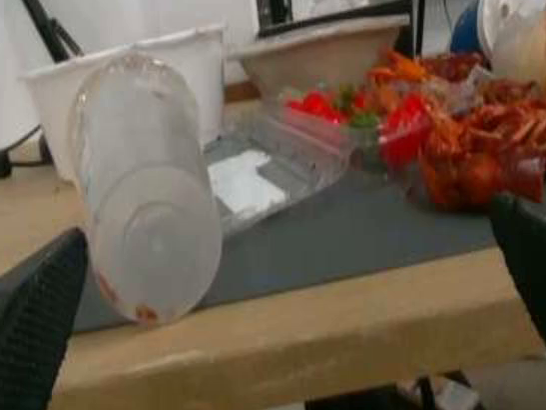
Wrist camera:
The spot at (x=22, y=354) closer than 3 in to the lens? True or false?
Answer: false
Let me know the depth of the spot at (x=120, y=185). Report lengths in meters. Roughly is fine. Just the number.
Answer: 0.19
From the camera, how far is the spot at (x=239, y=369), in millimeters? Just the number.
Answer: 188
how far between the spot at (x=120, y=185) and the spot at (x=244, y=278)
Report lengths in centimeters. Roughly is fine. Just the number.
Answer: 7
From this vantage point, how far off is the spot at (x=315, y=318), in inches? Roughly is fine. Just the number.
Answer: 8
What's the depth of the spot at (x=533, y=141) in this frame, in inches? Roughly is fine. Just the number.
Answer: 10
